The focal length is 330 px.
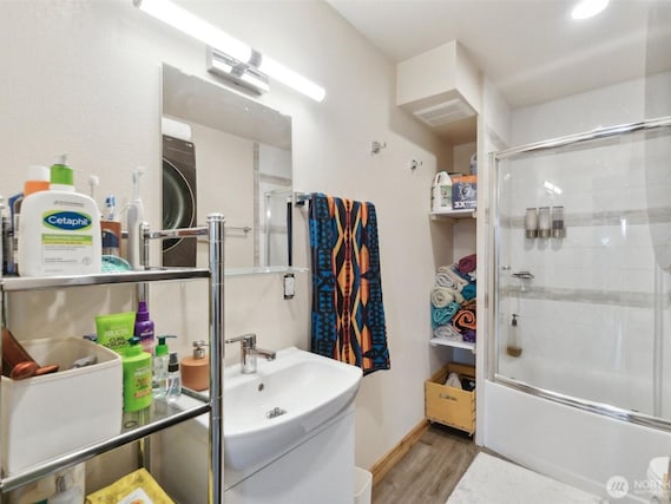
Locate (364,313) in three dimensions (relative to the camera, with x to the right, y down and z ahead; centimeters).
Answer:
(14, 29, 155)

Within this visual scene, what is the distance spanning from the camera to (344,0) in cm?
147

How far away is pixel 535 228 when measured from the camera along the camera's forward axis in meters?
2.30

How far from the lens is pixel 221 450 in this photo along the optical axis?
0.71 meters

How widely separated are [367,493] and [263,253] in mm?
1098

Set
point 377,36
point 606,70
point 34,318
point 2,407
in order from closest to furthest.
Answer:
1. point 2,407
2. point 34,318
3. point 377,36
4. point 606,70

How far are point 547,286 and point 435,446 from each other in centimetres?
131

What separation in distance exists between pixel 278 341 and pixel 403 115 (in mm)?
1521

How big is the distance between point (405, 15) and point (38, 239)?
169cm

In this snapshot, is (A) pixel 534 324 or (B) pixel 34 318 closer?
(B) pixel 34 318

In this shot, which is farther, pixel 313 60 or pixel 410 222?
pixel 410 222

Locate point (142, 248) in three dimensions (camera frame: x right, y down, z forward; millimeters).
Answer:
(-487, -9, 840)

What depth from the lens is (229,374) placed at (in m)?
1.09

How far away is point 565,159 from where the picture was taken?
2.19 metres

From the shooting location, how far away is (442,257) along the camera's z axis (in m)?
2.53

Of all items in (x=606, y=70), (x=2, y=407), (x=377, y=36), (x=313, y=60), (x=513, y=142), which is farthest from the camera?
(x=513, y=142)

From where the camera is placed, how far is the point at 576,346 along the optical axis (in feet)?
7.31

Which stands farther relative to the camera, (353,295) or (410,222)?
(410,222)

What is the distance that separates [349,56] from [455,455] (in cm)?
230

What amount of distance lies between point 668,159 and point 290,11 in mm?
1311

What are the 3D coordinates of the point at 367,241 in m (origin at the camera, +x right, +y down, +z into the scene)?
(0.15, -0.05, 1.56)

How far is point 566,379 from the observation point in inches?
86.6

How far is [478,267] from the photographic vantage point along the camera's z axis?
2.12m
